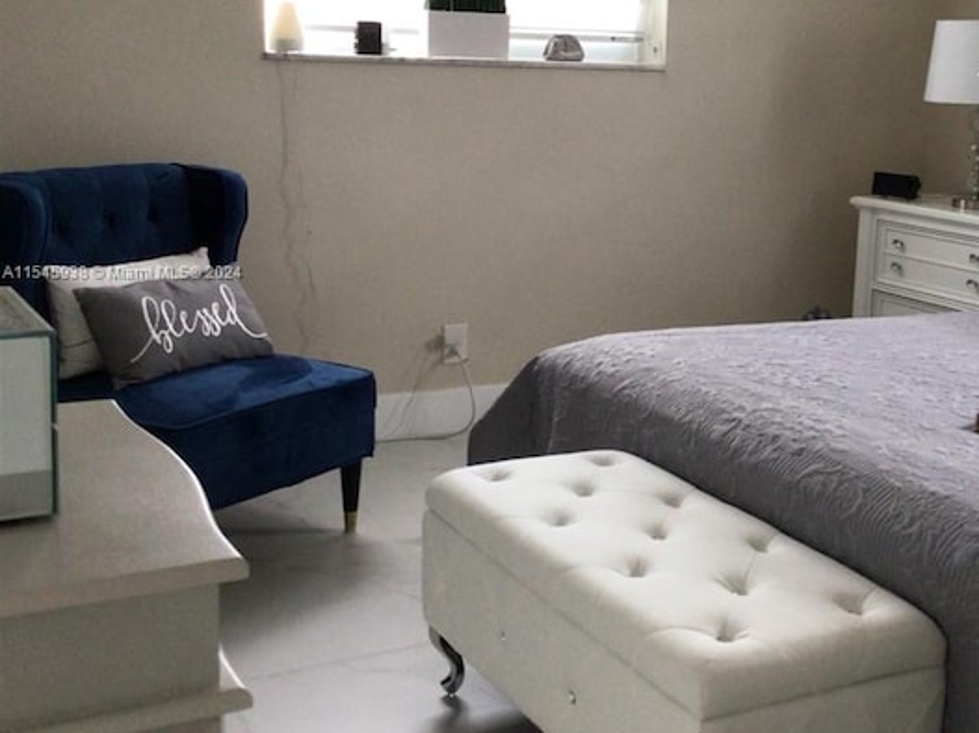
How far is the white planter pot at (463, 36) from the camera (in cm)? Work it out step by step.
Edges: (426, 34), (509, 38)
True span: about 23.9 cm
Span in the image = sqrt((509 - 426)^2 + (38 - 34)^2) = 83 px
Focal length: about 1360 px
Depth = focal length * true span / span in the image = 1360 * 23.9 / 83 = 391.6 cm
